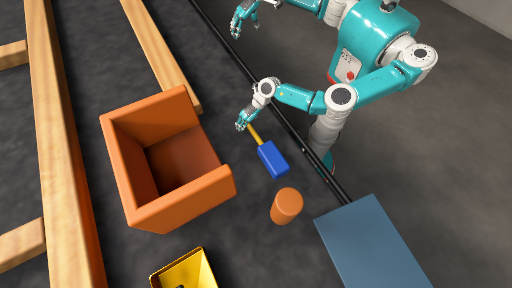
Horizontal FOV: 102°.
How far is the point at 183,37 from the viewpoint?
101.5 centimetres

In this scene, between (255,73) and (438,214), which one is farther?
(255,73)

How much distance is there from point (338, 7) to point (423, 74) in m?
0.321

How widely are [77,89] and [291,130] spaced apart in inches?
34.75

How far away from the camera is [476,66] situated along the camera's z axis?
216.9cm

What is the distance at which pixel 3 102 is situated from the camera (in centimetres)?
81.5

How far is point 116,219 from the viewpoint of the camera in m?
0.615

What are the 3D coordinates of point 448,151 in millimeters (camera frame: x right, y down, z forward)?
(1568, 61, 1692)

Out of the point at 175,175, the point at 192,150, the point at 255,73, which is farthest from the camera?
the point at 255,73

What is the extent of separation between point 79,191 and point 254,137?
54.9 cm

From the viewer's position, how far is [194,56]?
3.124 ft

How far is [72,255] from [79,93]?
63.6cm

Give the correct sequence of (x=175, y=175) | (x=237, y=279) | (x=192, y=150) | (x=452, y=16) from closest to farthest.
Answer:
(x=237, y=279)
(x=175, y=175)
(x=192, y=150)
(x=452, y=16)

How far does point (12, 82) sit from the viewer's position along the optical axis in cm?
86.5

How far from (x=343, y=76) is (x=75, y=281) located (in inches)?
38.16

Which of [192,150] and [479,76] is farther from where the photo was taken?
[479,76]

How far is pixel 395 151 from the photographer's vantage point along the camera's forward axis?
168.7 cm

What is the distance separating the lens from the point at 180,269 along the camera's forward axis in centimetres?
55.4

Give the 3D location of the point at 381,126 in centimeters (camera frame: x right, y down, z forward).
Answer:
(108.8, -15.2, 180.0)

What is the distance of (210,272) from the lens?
552 millimetres

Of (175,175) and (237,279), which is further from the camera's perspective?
(175,175)

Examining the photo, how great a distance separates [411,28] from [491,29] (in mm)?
3243

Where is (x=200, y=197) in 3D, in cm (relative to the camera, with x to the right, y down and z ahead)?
(-13.3, 12.8, 49.7)
